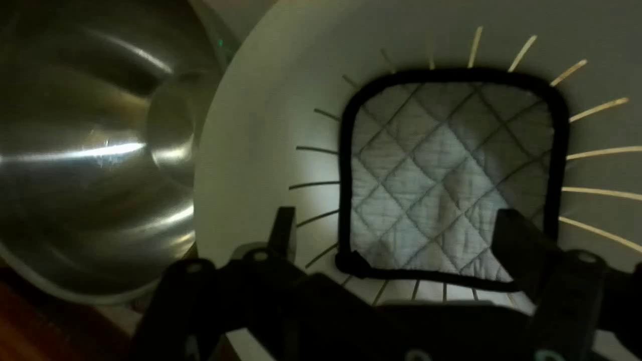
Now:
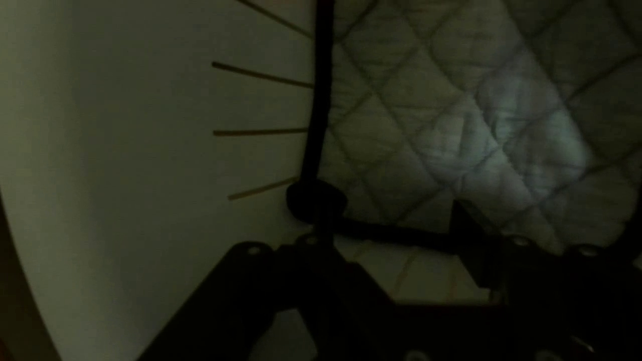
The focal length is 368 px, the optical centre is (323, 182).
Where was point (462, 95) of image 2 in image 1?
[435, 184]
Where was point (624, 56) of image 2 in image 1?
[523, 162]
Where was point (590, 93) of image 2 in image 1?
[508, 181]
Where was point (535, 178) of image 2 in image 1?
[486, 231]
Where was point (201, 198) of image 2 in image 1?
hidden
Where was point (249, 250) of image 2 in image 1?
on the gripper
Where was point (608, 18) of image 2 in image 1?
[511, 142]
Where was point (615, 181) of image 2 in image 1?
hidden
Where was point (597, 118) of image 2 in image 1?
[514, 195]
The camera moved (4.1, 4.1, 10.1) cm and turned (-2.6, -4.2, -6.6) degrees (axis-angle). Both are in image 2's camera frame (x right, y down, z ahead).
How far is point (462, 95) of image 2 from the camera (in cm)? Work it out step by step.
Same point in image 1: (435, 184)
Lens distortion: small
Corrected for the turn = (435, 184) rotated by (2.6, 4.2, 6.6) degrees = (465, 182)
Disparity in y = 182 - 95 = 87 px
Pixels from centre = 182 - 182 = 0 px
Depth = (focal length · move down - pixels from centre · move ahead) / disparity = (368 · 4.1 - 0 · 10.1) / 87 = (1508.8 - 0) / 87 = 1508.8 / 87 = 17.3 cm
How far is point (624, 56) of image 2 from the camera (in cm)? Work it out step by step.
Same point in image 1: (523, 162)
Lens distortion: small
Corrected for the turn = (523, 162) rotated by (2.6, 4.2, 6.6) degrees = (562, 170)
Disparity in y = 170 - 56 = 114 px
Pixels from centre = 170 - 182 = -12 px
Depth = (focal length · move down - pixels from centre · move ahead) / disparity = (368 · 4.1 - (-12) · 10.1) / 114 = (1508.8 - (-121.2)) / 114 = 1630 / 114 = 14.3 cm
